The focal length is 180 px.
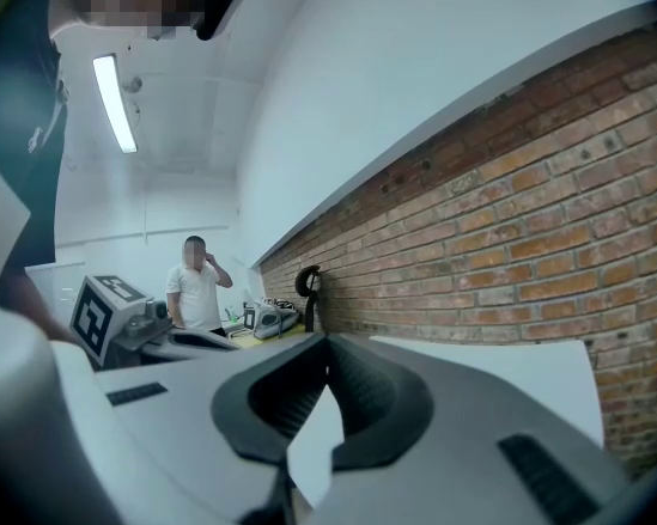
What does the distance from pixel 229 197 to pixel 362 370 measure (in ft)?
9.857

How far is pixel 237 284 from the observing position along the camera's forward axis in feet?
7.564

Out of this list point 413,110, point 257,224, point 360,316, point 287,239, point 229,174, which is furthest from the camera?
point 229,174

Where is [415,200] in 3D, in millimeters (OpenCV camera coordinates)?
(302, -214, 563)

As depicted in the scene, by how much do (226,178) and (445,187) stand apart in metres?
3.023

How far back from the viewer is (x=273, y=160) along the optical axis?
3.959ft

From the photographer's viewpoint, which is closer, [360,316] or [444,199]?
[444,199]

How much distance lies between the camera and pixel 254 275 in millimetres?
2394

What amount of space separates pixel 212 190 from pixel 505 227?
312.6 centimetres

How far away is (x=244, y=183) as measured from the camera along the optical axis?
2064 mm

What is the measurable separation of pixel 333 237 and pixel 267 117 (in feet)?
4.070

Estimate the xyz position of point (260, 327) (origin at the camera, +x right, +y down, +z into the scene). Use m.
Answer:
(-0.449, 0.428, 1.141)

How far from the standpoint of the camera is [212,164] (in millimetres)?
2261

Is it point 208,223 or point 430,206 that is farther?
point 208,223

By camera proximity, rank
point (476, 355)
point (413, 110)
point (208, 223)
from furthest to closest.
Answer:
point (208, 223) > point (476, 355) > point (413, 110)

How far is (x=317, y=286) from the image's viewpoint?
104.0cm

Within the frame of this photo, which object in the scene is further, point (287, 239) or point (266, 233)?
point (266, 233)

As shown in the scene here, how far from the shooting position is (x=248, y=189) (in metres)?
1.912

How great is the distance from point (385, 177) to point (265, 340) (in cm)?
121.2

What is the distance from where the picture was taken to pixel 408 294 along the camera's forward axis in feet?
2.122

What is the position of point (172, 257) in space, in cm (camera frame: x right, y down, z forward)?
(-197.2, -2.4, 192.6)

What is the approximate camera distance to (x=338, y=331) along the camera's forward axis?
107.8 centimetres

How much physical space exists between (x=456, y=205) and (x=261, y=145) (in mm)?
1642
